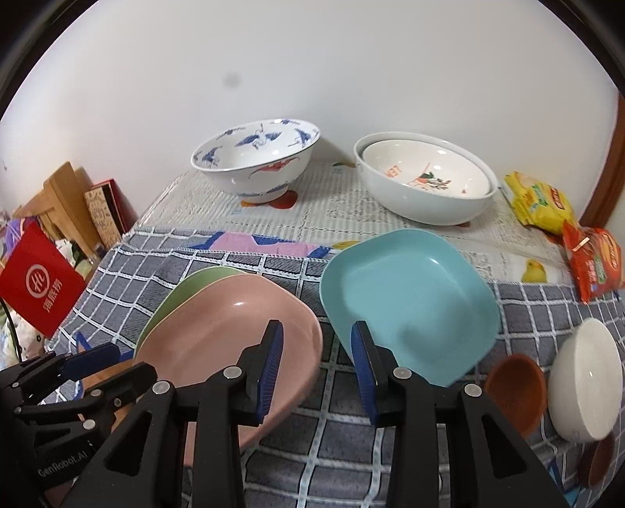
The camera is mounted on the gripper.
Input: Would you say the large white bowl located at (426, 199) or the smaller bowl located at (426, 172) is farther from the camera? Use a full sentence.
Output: In terms of distance to the camera, between the large white bowl located at (426, 199) and the smaller bowl located at (426, 172) the larger belongs to the smaller bowl.
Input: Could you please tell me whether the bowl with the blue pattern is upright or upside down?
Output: Upright
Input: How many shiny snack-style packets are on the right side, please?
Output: Two
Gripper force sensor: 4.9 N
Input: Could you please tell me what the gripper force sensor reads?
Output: The gripper force sensor reads 4.9 N.
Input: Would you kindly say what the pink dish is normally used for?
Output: Serving or holding food
